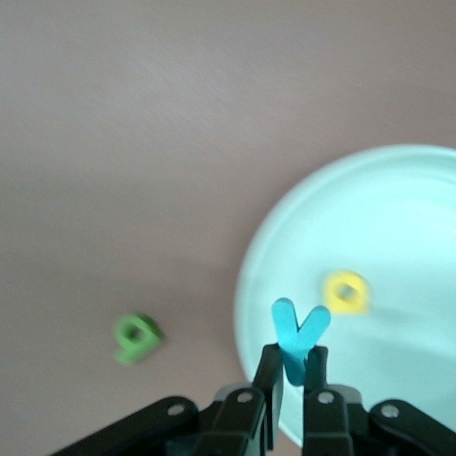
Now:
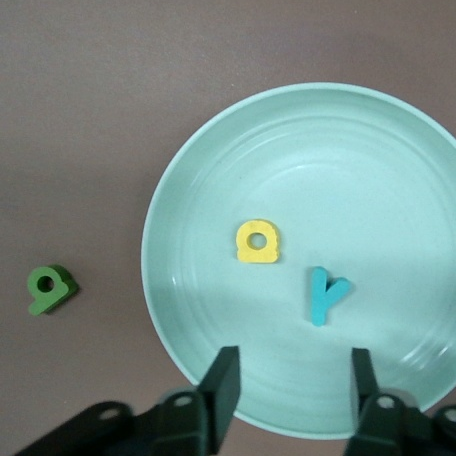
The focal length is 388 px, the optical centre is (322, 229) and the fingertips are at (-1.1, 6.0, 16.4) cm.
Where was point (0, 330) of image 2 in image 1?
[87, 377]
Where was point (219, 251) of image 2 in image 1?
[310, 303]
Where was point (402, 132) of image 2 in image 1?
out of view
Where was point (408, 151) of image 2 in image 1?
out of view
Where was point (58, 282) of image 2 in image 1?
[146, 332]
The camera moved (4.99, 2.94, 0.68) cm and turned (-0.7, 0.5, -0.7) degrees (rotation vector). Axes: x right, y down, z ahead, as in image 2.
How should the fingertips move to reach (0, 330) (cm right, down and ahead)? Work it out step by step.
Same point in image 1: (87, 377)
Lens distortion: small
Without the rotation = (87, 377) rotated by (0.7, -0.5, 0.7) degrees = (82, 369)
Disparity in x = 82 - 0 = 82 px
Pixels from centre = 82 - 322 = -240 px
Depth = (focal length * move right - pixels from centre * move ahead) / disparity = (388 * 4.99 - (-240) * 0.68) / 82 = (1936.12 - (-163.2)) / 82 = 2099.32 / 82 = 25.6 cm
Right of the camera: about -21.5 cm
Down from the camera: about 6.7 cm
From the fingertips = (right, down, depth) - fingertips = (-21.5, 6.7, 25.6) - (-1.1, 6.0, 16.4) = (-20.4, 0.7, 9.2) cm
Between the fingers? no
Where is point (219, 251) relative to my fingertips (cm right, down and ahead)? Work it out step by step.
Same point in image 1: (310, 303)
Lens distortion: small
Without the rotation = (310, 303) rotated by (0.7, -0.5, 0.7) degrees = (306, 298)
Disparity in x = 306 - 219 = 87 px
Pixels from centre = 306 - 322 = -16 px
Depth = (focal length * move right - pixels from centre * move ahead) / disparity = (388 * 4.99 - (-16) * 0.68) / 87 = (1936.12 - (-10.88)) / 87 = 1947 / 87 = 22.4 cm
Right of the camera = (x - centre x) * depth / focal length = (219 - 322) * 22.4 / 388 = -5.9 cm
Down from the camera = (y - centre y) * depth / focal length = (251 - 229) * 22.4 / 388 = 1.3 cm
From the fingertips = (right, down, depth) - fingertips = (-5.9, 1.3, 22.4) - (-1.1, 6.0, 16.4) = (-4.8, -4.7, 6.0) cm
Between the fingers? no
